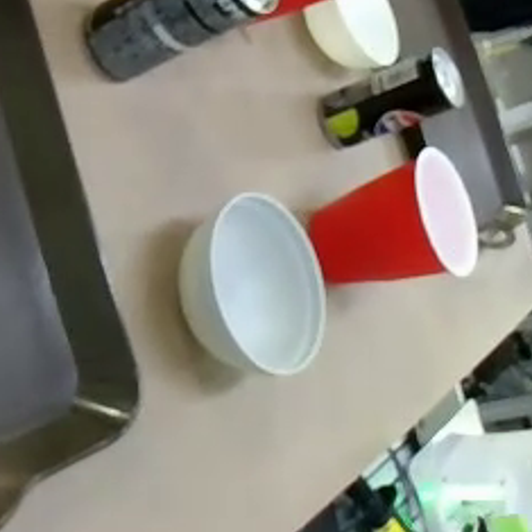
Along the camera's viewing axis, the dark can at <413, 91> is 0.629 meters out.
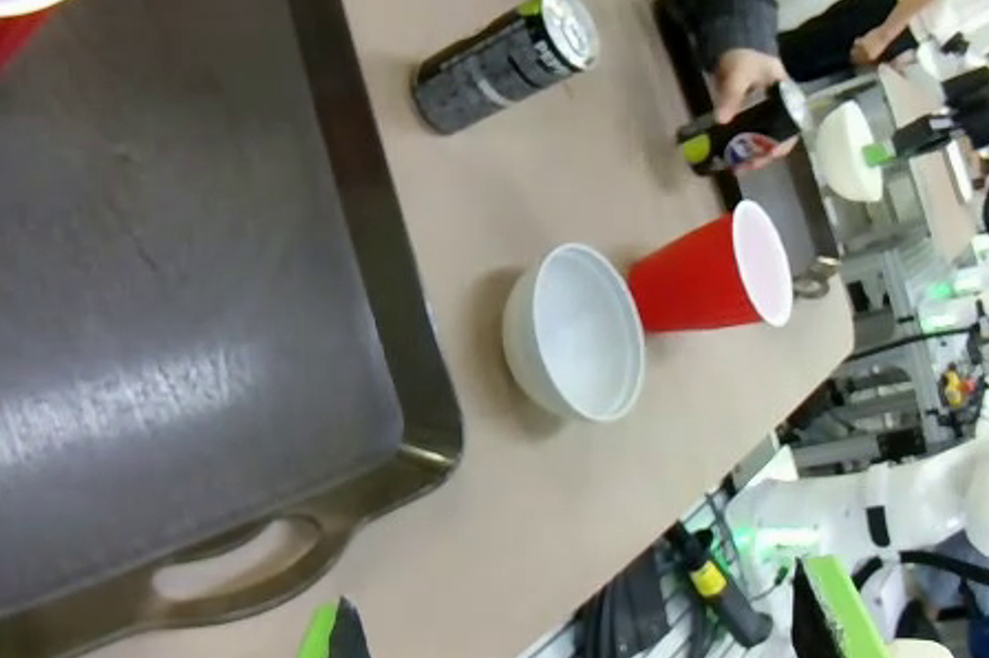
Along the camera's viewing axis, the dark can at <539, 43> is 0.416 meters out.
